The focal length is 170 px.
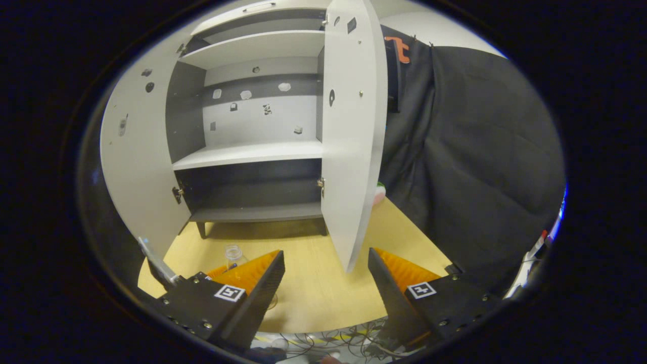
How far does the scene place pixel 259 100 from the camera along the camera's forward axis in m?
0.52

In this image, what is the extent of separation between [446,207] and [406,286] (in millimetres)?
1071

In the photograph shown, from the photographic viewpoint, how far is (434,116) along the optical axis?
0.75 m

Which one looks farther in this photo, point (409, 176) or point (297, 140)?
point (409, 176)

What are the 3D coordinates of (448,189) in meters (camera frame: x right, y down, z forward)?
(0.789, 0.028, 0.804)

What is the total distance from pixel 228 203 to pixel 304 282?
43.4 centimetres

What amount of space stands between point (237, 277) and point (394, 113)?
3.182ft

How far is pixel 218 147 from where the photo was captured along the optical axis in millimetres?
518

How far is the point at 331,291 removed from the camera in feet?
1.25

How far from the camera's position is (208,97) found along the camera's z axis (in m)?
0.44

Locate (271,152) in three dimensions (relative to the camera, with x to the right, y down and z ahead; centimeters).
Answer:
(-14.6, -10.6, 42.2)

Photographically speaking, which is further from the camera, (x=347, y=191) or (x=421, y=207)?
(x=421, y=207)

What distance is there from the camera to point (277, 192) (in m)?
0.64

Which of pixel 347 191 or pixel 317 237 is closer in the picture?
pixel 347 191

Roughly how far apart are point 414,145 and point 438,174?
268 millimetres

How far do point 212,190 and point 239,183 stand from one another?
0.14 m

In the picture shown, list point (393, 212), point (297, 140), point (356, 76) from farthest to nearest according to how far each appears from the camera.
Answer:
point (393, 212) → point (297, 140) → point (356, 76)

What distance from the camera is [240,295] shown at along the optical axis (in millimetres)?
61

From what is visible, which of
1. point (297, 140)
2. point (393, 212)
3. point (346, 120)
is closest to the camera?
point (346, 120)

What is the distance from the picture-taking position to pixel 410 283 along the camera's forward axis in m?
0.08

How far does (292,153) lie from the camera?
0.41m

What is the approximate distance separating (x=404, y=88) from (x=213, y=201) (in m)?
1.17

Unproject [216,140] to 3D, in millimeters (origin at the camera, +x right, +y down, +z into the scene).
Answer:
(-455, -218, 543)
